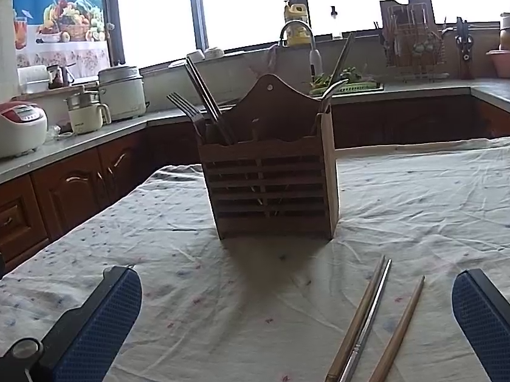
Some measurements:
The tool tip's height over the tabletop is 12.5 cm.
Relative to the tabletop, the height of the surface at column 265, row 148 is 10.7 cm.
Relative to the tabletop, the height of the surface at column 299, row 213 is 2.9 cm.
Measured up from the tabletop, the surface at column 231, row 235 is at 0.0 cm.
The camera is 19.3 cm above the tabletop.
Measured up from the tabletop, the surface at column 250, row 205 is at 4.0 cm.
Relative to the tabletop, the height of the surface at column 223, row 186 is 6.5 cm.
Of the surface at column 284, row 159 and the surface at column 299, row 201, the surface at column 299, row 201 is lower.
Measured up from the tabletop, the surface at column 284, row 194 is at 5.3 cm.
